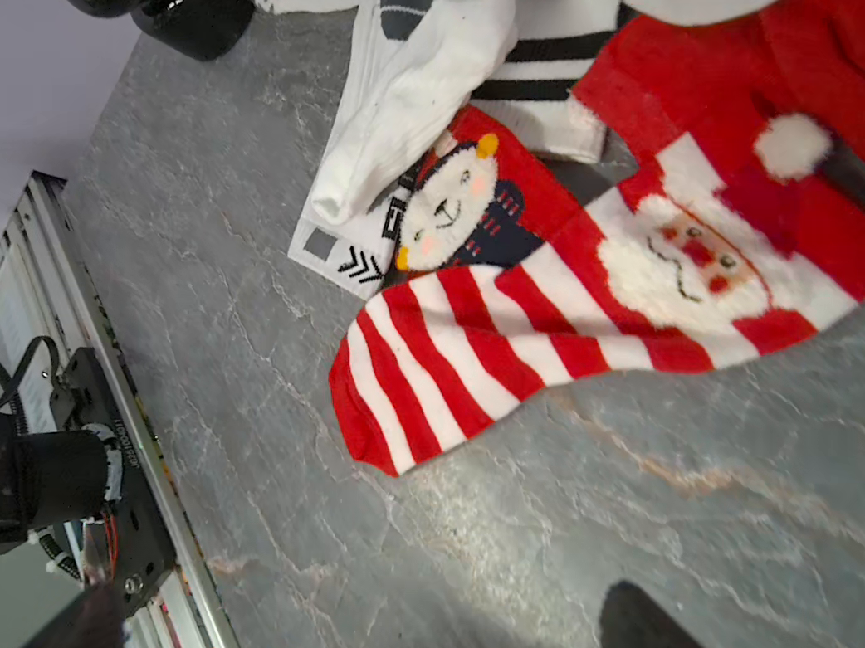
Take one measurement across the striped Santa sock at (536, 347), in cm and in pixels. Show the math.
True size ~ 22.2 cm
Edges: (351, 451), (829, 184)
Size in the image = sqrt((829 - 351)**2 + (451 - 184)**2) = 548 px
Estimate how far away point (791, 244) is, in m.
0.19
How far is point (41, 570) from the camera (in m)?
0.49
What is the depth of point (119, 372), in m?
0.46
